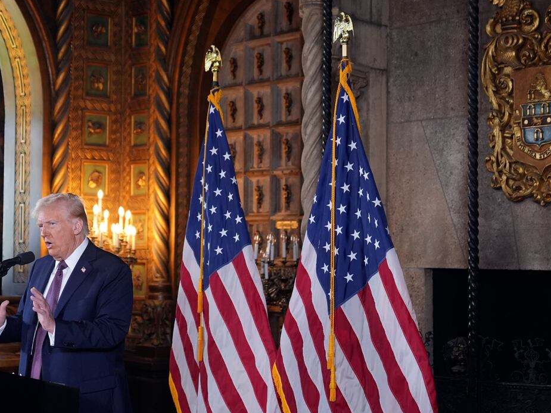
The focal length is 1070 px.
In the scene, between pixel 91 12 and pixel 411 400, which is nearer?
pixel 411 400

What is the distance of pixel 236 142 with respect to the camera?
849 centimetres

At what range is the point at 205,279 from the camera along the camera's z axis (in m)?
5.95

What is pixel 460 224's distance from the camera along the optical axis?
22.0 feet

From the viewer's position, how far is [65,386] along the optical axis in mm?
3867

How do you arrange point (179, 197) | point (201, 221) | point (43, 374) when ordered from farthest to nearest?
point (179, 197) → point (201, 221) → point (43, 374)

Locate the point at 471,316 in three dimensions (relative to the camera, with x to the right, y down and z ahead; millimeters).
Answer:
(991, 556, 5549)

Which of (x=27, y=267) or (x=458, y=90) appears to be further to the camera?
(x=27, y=267)

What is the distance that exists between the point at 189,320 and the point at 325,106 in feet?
4.68

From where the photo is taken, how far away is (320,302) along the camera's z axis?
522 cm

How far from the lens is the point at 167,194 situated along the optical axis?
900cm

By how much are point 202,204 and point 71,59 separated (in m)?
3.49

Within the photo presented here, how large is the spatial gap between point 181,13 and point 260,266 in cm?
238

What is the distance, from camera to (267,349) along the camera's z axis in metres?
5.72

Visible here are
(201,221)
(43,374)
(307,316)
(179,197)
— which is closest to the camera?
(43,374)

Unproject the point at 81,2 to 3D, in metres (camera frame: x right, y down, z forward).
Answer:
(-1.69, -1.78, 9.20)

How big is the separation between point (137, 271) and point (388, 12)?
3.32 meters

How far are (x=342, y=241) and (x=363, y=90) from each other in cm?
193

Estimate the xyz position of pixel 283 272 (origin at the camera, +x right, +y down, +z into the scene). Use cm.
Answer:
(6, 46, 757)

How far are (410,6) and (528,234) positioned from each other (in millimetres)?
1694

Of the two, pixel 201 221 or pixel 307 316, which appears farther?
pixel 201 221

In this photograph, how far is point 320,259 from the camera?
5.27m

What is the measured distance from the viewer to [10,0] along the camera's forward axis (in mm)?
8995
